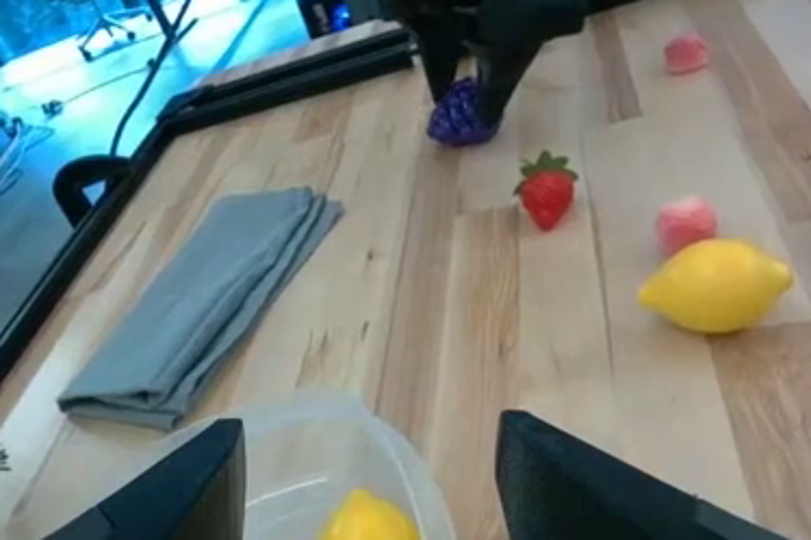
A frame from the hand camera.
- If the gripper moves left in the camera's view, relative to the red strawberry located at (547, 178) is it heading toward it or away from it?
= away from it
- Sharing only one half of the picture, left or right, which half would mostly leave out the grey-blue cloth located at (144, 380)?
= right
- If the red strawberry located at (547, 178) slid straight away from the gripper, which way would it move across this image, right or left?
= right
